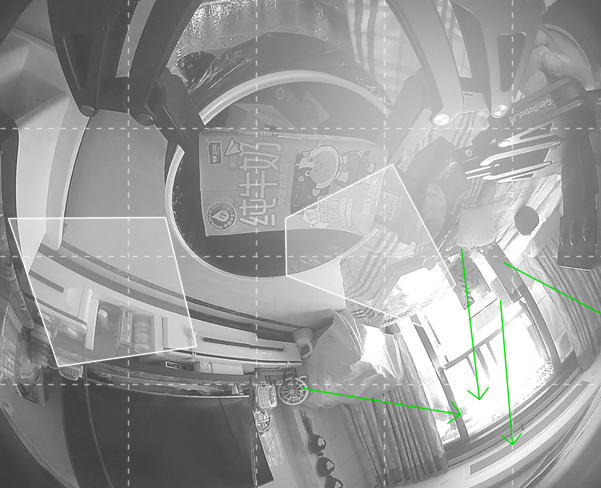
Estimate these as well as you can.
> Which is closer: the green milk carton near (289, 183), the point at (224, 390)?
the green milk carton near (289, 183)
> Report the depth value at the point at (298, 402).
about 144.9 cm
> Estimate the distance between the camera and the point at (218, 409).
about 102.7 cm
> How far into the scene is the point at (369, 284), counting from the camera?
about 39.8 cm
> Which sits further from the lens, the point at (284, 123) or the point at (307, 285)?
the point at (307, 285)
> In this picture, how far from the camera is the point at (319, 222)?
about 11.2 cm
